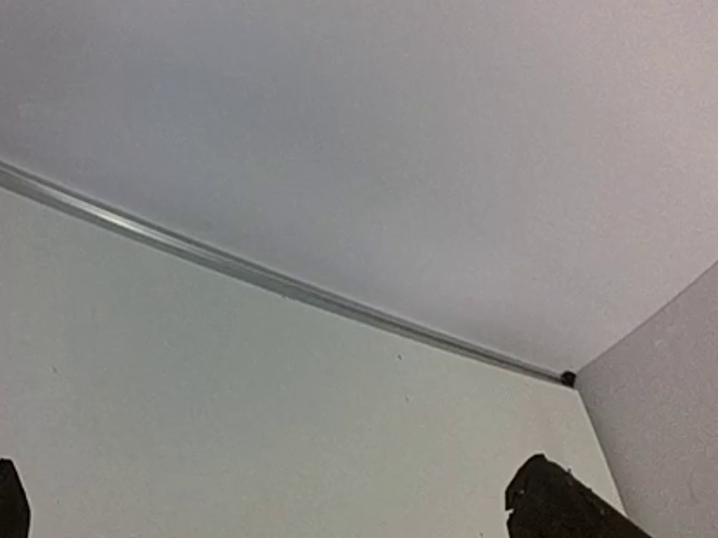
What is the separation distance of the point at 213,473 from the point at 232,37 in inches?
14.79

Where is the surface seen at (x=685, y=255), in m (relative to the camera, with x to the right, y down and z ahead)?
(0.544, -0.010, 0.881)

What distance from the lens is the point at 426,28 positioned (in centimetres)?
51.5

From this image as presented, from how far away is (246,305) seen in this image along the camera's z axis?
0.609 m

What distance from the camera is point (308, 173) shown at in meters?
0.614

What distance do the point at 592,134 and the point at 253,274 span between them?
1.410ft

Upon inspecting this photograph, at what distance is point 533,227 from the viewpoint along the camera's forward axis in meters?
0.748

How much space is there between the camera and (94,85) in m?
0.487

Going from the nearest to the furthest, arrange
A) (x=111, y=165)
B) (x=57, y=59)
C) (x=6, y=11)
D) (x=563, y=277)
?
(x=6, y=11) < (x=57, y=59) < (x=111, y=165) < (x=563, y=277)

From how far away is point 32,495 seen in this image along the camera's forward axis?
342 millimetres

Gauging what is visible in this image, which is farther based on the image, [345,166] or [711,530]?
[711,530]

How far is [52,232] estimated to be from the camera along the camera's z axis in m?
0.494

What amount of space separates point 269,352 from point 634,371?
0.719m

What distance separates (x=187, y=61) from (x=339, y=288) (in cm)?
36.4

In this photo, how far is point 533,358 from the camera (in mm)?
1000

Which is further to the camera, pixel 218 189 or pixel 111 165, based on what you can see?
pixel 218 189

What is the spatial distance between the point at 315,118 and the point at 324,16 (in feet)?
0.357

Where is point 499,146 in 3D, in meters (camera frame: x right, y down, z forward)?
(0.158, -0.133, 0.638)

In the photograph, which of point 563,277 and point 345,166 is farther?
point 563,277

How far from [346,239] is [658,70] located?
1.387 ft

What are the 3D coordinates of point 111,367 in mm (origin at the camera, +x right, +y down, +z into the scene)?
(-201, 85, 453)

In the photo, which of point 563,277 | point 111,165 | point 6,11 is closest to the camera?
point 6,11

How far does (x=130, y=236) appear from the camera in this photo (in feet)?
1.875
